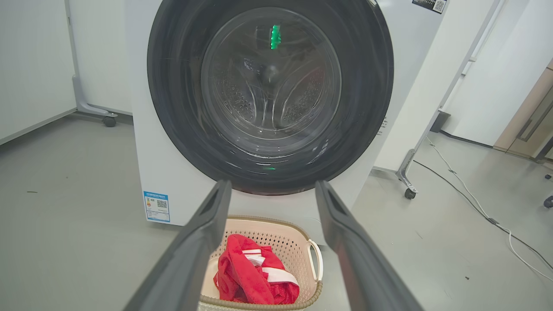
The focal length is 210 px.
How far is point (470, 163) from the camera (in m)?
2.079
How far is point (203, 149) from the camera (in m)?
0.482
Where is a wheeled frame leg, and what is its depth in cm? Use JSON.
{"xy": [411, 191], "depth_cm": 115.3}
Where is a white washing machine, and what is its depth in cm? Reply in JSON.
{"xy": [271, 79], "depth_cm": 46.6}
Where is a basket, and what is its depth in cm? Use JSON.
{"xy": [275, 233], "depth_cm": 59.1}
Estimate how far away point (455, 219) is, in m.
1.099
